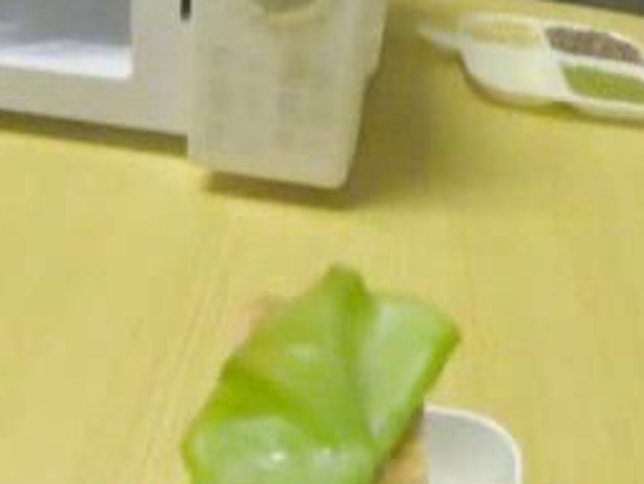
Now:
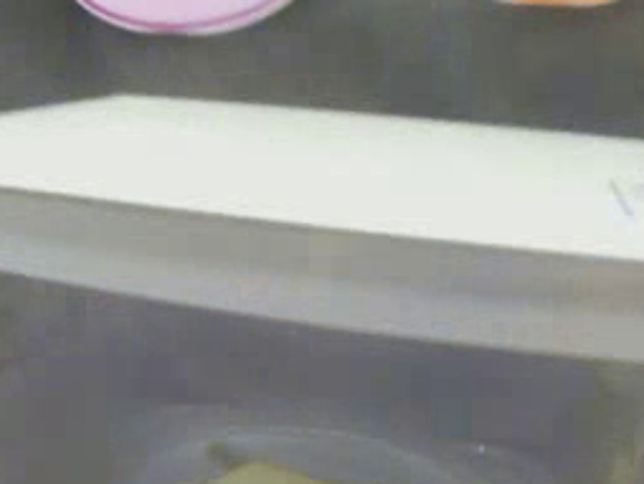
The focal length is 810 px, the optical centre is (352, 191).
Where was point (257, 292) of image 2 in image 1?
out of view
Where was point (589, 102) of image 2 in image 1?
out of view
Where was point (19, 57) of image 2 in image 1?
out of view
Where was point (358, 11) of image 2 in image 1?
out of view
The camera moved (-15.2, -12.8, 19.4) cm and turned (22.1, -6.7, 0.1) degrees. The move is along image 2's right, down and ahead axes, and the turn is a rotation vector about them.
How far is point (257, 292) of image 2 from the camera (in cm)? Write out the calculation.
Match in image 1: out of view, so can't triangulate
Depth ≈ 20.2 cm
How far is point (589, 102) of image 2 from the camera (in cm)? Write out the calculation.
Match in image 1: out of view, so can't triangulate
Depth ≈ 53.8 cm
